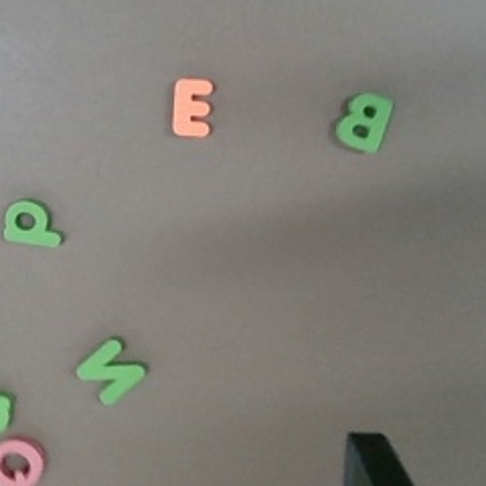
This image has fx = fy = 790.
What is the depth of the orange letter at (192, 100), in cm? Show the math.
Physical size ≈ 3.3 cm
Opposite edges: (189, 137), (195, 78)
Size in pixels = √((195 - 189)² + (137 - 78)²) = 59 px
Depth = focal length · physical size / size in pixels = 790 · 3.3 / 59 = 44.2 cm
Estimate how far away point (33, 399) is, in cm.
47.3
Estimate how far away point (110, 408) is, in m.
0.474
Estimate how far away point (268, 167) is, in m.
0.454
